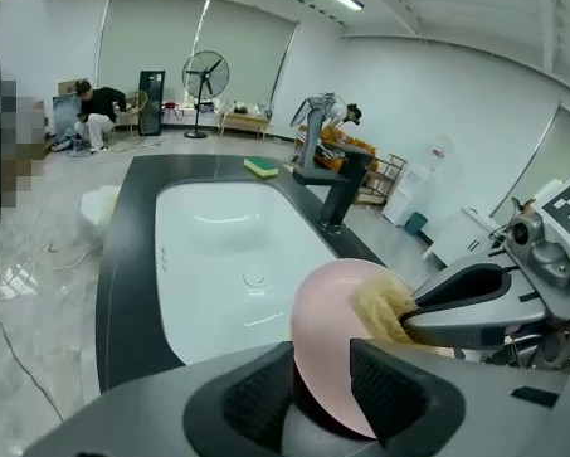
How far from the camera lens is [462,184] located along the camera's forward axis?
1.788 metres

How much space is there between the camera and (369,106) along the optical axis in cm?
293.5

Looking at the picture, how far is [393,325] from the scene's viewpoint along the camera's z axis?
0.107 m

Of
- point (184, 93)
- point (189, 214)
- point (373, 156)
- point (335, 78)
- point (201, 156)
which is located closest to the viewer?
point (373, 156)

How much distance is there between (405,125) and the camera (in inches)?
94.34

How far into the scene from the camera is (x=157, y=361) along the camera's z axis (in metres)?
0.150

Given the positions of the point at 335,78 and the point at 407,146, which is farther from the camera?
the point at 335,78

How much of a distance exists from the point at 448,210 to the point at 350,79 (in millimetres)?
3208

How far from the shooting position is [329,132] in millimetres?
3191

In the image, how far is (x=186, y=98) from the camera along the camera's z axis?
10.505 ft

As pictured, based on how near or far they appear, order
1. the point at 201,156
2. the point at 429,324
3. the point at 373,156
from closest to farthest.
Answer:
the point at 429,324, the point at 373,156, the point at 201,156

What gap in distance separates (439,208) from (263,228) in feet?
8.775

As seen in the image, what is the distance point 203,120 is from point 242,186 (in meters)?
3.932

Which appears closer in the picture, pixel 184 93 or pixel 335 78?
pixel 184 93

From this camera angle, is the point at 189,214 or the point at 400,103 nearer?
the point at 189,214

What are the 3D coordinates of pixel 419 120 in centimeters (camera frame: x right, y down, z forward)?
(189.6, -167.2, 219.3)

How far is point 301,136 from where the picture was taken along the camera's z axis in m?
3.876

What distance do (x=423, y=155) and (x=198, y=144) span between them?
3.332m

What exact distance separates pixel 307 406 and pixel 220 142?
367.3cm

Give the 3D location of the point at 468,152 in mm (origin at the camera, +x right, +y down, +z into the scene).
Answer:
(2260, -1055, 1673)

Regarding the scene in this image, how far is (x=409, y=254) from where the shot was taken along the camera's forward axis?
1.895 meters

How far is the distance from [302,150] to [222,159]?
8.760 ft

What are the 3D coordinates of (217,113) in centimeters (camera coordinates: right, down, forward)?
(-139.5, -228.7, 352.2)
